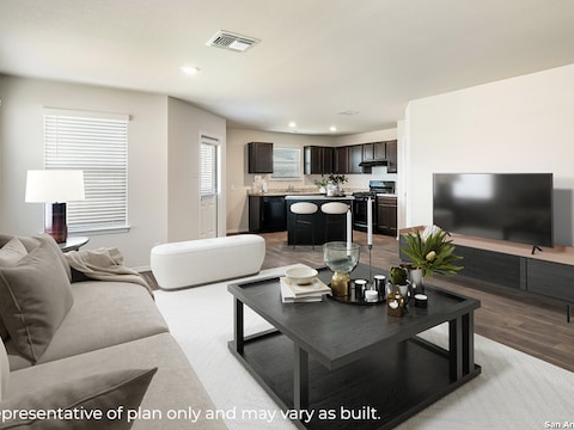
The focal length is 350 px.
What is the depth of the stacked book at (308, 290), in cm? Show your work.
Edge pixels: (280, 289), (330, 289)
Physical span ≈ 31.5 cm
Span in pixels = 330 - 280 = 50 px
Distance from the camera = focal length · physical span / span in pixels = 350 · 31.5 / 50 = 220.5 cm
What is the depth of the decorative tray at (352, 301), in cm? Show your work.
Edge pixels: (326, 297), (384, 303)
Physical span ≈ 36.3 cm
Span in pixels = √((384 - 326)² + (303 - 297)²) = 58 px
Distance from the camera = focal length · physical span / span in pixels = 350 · 36.3 / 58 = 219.1 cm
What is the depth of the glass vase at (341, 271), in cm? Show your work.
Edge pixels: (342, 241), (342, 299)
Physical span ≈ 37.0 cm
Span in pixels = 299 - 241 = 58 px
Distance from the camera = focal length · physical span / span in pixels = 350 · 37.0 / 58 = 223.3 cm
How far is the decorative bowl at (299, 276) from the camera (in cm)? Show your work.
Edge pixels: (284, 275), (317, 275)
Physical span ≈ 21.4 cm
Span in pixels = 317 - 284 = 33 px
Distance from the camera = focal length · physical span / span in pixels = 350 · 21.4 / 33 = 227.0 cm
